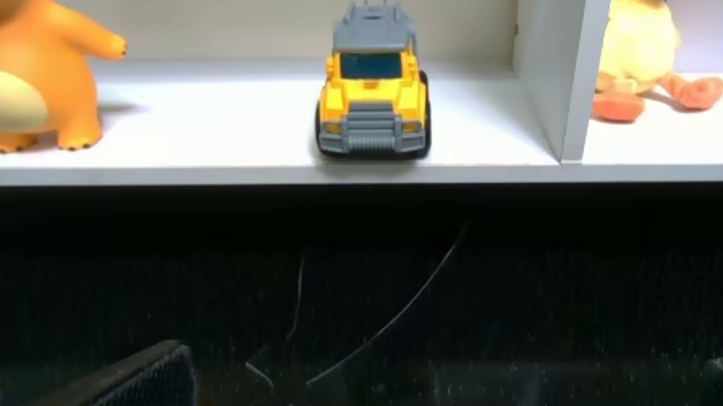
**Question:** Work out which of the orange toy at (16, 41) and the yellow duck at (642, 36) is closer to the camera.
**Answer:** the orange toy

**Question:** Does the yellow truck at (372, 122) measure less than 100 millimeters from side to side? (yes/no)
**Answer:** yes

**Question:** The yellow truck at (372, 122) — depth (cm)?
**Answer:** approx. 26.7 centimeters

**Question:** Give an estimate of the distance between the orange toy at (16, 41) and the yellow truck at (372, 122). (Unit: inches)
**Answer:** approx. 7.5 inches

